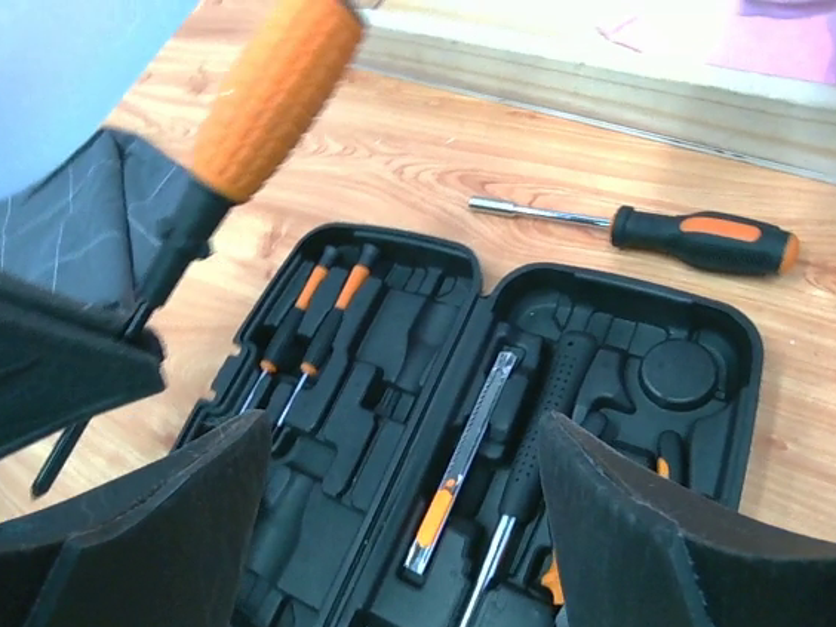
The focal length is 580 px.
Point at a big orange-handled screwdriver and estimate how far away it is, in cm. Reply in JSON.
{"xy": [285, 74], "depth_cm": 15.3}
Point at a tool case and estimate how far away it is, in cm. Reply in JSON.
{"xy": [363, 443], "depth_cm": 32.5}
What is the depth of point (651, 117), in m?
0.367
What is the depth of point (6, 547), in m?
0.064
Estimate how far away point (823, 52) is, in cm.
35.9
